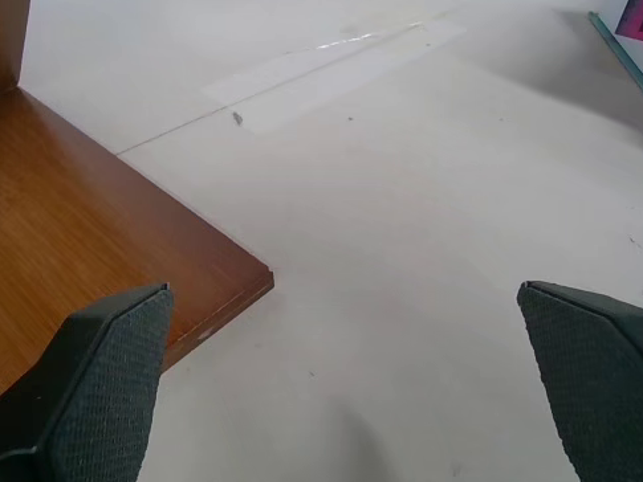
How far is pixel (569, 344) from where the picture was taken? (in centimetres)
8.6 centimeters
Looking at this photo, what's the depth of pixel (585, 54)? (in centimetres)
30.2 centimeters
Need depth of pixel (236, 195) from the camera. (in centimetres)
21.2 centimeters
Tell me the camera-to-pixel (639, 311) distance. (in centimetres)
7.9 centimeters
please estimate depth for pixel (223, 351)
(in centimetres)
15.8 centimeters
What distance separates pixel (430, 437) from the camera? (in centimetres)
13.9 centimeters
